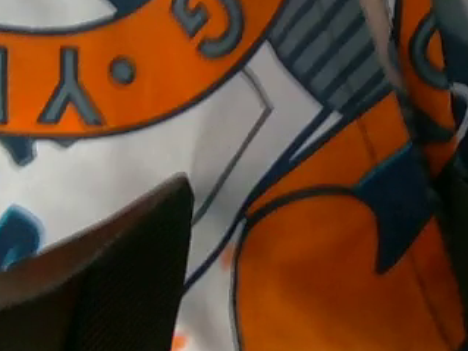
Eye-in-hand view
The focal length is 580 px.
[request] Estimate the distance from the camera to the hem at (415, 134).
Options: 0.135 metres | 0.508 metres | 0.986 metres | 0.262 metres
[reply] 0.135 metres
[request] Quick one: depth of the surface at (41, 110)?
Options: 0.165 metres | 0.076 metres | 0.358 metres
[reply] 0.165 metres
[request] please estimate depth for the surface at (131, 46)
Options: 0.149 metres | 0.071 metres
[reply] 0.149 metres
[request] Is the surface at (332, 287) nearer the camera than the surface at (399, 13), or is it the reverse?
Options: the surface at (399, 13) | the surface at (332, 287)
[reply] the surface at (399, 13)
